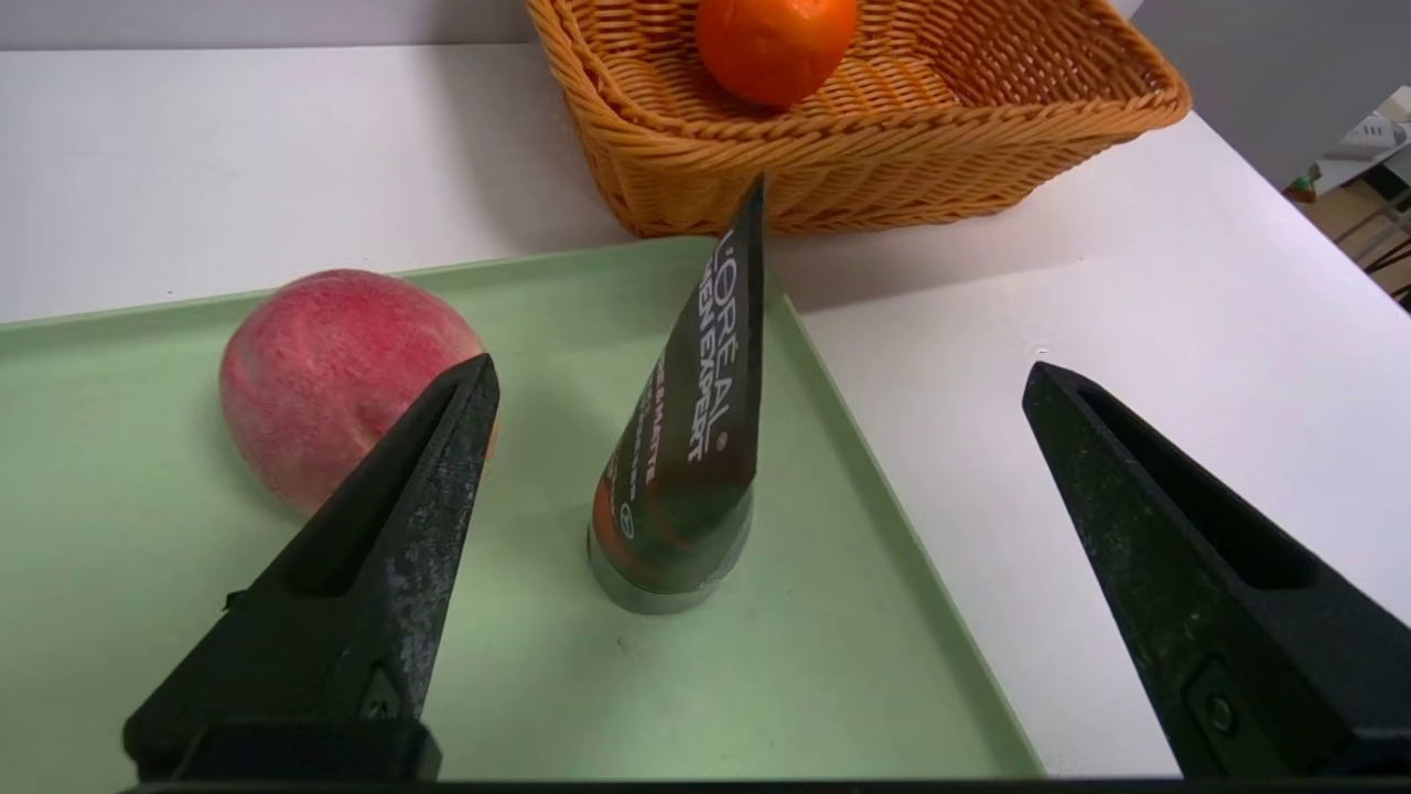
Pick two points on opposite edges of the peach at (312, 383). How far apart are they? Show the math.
Physical span: about 6.2 cm
Opposite edges: (242, 452), (414, 285)
Apparent span = sqrt((414 - 242)^2 + (452 - 285)^2) = 240 px
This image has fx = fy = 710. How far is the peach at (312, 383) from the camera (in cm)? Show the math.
Distance = focal length * physical span / apparent span = 710 * 6.2 / 240 = 18.3 cm
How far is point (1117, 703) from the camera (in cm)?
24.8
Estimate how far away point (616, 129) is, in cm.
22.6
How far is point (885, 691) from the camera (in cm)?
23.1
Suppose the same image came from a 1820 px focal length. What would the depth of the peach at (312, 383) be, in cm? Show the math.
Distance = focal length * physical span / apparent span = 1820 * 6.2 / 240 = 47.0 cm
